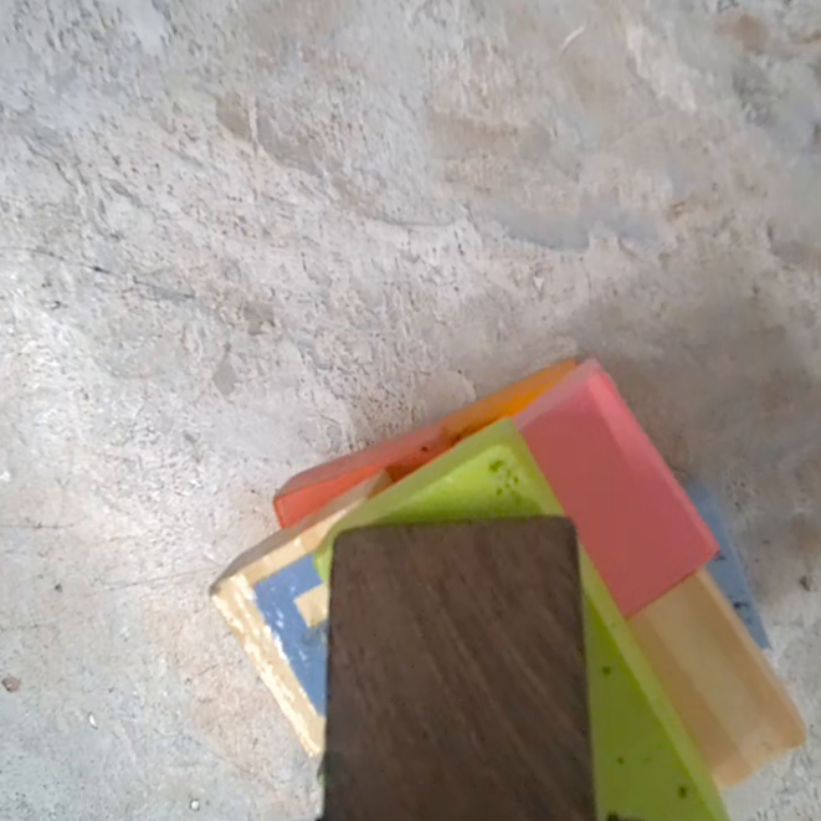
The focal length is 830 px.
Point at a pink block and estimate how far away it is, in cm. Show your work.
Location: (620, 493)
Edges: (548, 393), (675, 585)
Size in the image = √((675 - 548)² + (585 - 393)²) = 230 px
Physical size ≈ 3.2 cm
Depth = focal length × physical size / size in the image = 830 × 3.2 / 230 = 11.5 cm
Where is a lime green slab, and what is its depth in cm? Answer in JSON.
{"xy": [652, 779], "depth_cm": 11.0}
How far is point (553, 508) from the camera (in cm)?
11.4
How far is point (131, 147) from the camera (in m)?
0.16
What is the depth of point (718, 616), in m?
0.12
